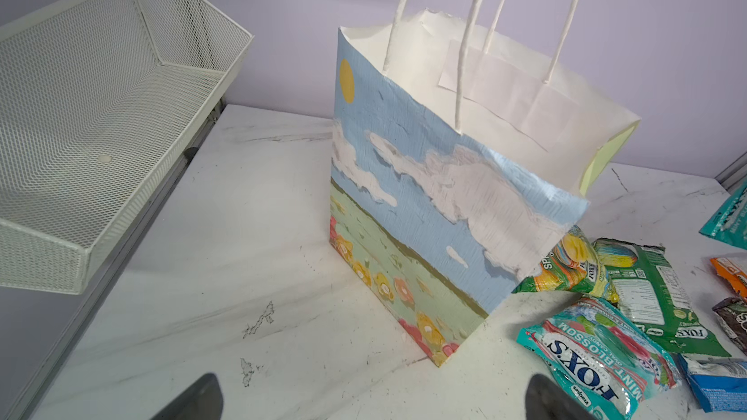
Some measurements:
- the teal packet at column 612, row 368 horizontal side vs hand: Right.
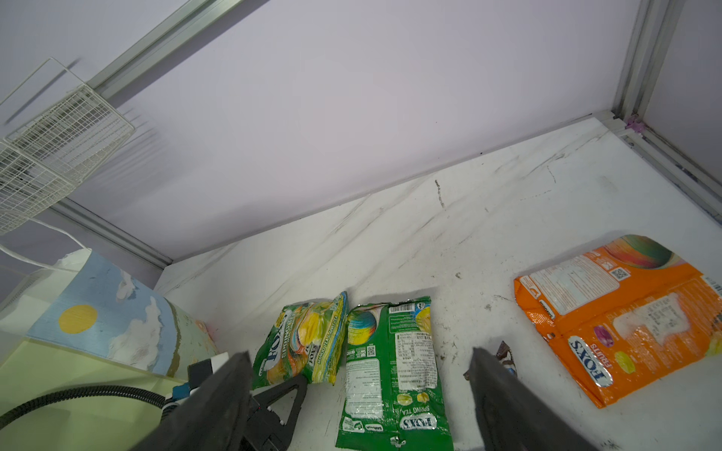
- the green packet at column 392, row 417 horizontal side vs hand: Right.
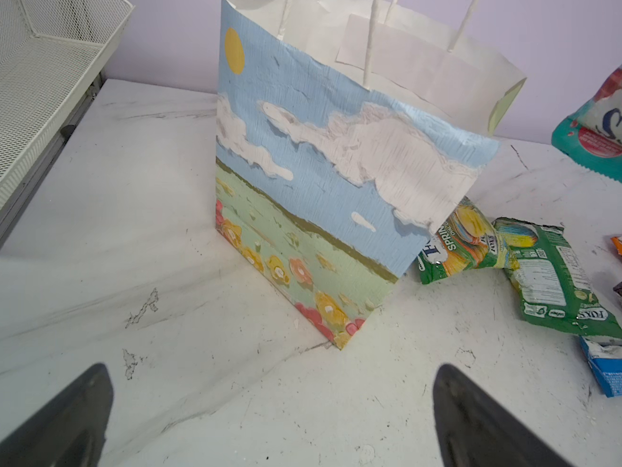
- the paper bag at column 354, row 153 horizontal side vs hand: Right.
